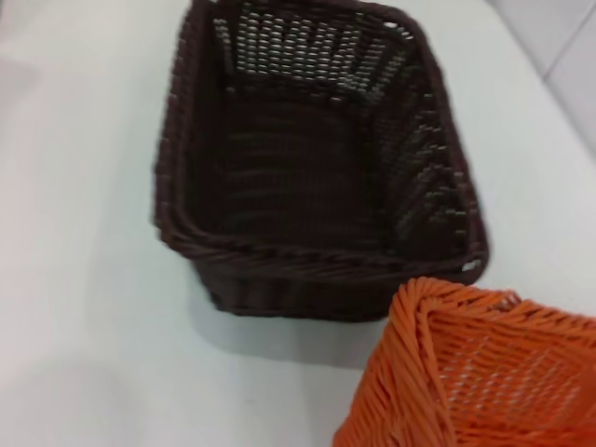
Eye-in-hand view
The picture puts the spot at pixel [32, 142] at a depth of 43 cm.
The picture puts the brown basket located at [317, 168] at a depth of 48 cm.
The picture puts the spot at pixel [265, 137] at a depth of 49 cm.
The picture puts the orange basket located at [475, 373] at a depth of 32 cm.
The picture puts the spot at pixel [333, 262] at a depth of 30 cm.
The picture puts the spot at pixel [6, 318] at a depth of 34 cm.
